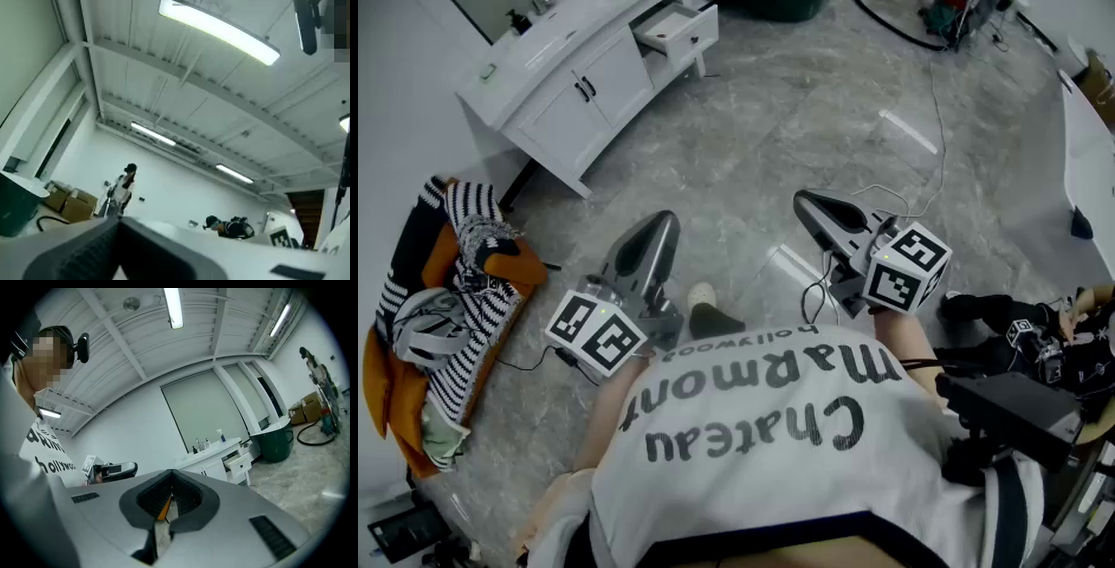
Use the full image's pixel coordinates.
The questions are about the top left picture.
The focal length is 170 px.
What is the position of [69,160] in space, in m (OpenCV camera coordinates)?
(-2.436, 0.512, 3.483)

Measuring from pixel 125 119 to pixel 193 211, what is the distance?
310.1 centimetres

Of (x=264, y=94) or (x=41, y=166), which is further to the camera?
(x=41, y=166)

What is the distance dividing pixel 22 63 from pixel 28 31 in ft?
1.209

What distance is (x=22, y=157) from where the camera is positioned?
6.426 ft

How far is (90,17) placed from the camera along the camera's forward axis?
163.7cm

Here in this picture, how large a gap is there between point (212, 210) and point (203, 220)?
1.272ft

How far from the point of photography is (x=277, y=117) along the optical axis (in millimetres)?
2685

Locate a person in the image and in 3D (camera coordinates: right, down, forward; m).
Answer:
(126, 185), at (-0.780, 0.765, 2.716)

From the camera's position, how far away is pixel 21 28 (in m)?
1.034

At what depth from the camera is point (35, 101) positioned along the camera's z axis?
5.206 feet

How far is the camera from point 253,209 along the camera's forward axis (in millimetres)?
5333

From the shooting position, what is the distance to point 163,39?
1.991 m

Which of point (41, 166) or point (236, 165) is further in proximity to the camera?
point (236, 165)

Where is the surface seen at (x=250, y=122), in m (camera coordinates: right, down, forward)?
(1.340, -0.287, 3.068)

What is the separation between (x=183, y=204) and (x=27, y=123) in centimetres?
417.0

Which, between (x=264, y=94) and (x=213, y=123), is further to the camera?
(x=213, y=123)

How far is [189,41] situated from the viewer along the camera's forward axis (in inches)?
76.55
